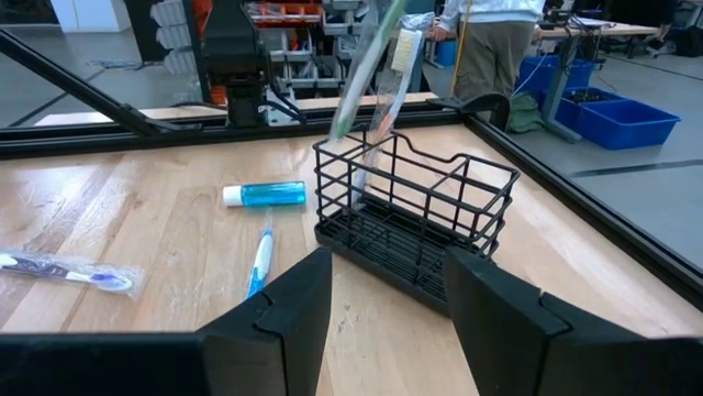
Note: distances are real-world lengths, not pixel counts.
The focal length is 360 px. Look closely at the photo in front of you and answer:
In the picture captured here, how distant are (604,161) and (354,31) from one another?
1.87 metres

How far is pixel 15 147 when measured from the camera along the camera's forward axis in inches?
19.29

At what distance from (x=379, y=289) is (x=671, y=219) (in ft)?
7.36

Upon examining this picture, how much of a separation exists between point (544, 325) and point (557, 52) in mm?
3356

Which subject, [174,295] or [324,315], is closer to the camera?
[324,315]

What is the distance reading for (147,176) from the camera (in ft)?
1.50

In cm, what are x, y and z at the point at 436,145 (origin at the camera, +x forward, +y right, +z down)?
(54.6, 12.7, -8.5)

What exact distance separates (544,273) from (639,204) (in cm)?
216.4

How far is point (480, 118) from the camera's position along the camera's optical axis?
1.944ft

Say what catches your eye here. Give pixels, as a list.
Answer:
- black wire-mesh caddy (412, 215)

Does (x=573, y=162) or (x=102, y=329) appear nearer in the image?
(x=102, y=329)

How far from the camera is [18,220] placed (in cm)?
37.6

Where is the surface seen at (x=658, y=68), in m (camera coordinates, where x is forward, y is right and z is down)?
(4.432, 3.830, -1.660)

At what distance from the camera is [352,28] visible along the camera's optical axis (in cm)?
194.3

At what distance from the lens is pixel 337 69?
6.966 feet

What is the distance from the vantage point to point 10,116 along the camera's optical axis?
2737 mm

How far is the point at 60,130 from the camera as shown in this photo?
528 mm
